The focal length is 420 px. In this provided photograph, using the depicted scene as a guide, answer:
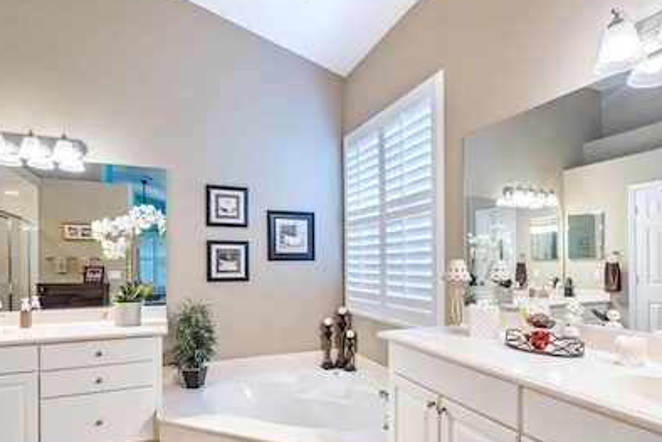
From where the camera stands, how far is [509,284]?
2.06 meters

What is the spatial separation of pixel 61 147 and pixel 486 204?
288 cm

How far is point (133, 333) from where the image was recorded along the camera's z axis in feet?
8.82

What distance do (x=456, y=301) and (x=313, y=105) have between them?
2.28 metres

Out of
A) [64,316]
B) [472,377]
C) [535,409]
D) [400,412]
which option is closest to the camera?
[535,409]

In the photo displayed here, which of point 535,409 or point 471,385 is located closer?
point 535,409

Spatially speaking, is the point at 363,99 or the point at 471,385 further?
the point at 363,99

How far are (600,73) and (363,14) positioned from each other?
6.38 ft

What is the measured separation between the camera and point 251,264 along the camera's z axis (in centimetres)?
357

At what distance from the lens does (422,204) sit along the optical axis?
2.78m

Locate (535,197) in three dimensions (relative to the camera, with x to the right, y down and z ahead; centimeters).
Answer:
(96, -10, 197)

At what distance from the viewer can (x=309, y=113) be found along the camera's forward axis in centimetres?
386

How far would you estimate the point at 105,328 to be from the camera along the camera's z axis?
9.29 feet

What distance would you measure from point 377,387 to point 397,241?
3.56 feet

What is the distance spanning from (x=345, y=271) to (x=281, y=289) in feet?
1.99

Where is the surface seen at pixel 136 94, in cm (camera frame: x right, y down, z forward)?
(-147, -94, 333)

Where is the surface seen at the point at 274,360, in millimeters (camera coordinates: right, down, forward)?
(-474, 1201, 3516)

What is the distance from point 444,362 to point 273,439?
3.74ft

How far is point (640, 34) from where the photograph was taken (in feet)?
5.11

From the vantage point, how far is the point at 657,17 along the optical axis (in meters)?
1.51

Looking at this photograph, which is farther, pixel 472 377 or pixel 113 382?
pixel 113 382

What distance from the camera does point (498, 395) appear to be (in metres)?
1.37

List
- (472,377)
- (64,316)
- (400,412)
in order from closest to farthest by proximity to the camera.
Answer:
(472,377), (400,412), (64,316)
